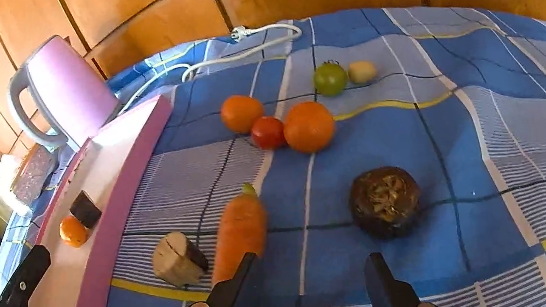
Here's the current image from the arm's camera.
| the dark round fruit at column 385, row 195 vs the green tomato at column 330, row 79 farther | green tomato |
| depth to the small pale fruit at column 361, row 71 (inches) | 9 |
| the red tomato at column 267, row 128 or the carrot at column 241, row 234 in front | carrot |
